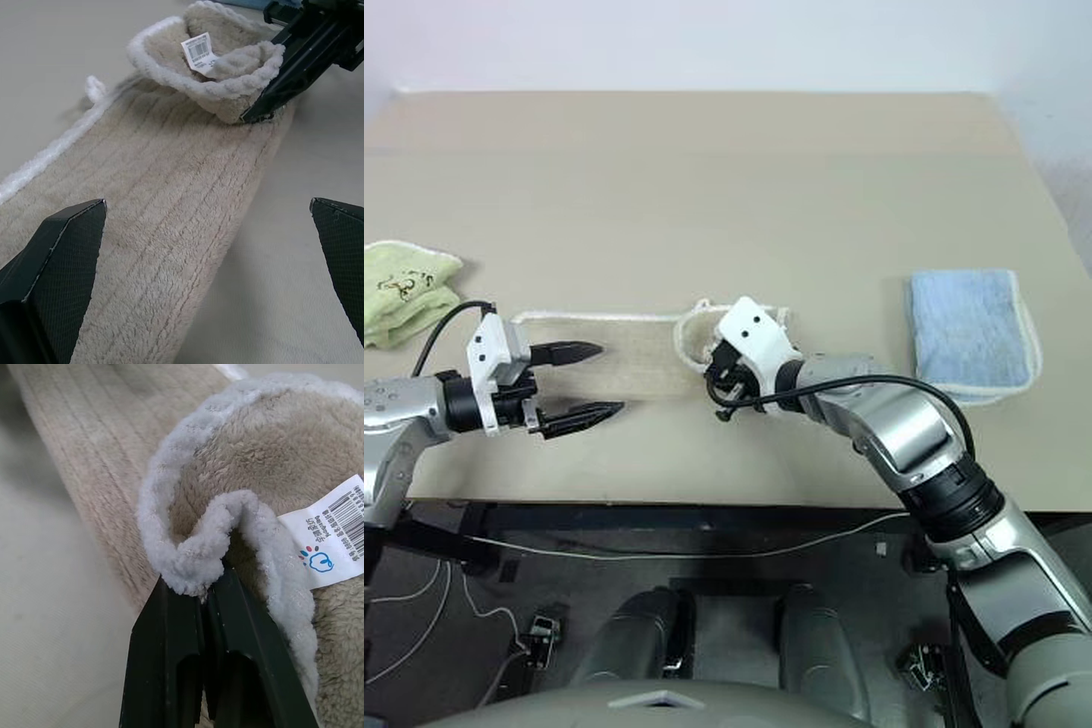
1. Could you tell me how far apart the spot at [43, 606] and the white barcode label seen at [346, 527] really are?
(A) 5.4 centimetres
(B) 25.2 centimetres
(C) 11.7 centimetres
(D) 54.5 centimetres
(C)
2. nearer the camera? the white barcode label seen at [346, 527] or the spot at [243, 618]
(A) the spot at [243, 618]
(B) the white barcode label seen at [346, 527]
(A)
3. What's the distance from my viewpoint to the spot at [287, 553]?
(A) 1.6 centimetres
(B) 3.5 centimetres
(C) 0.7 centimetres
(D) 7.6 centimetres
(D)
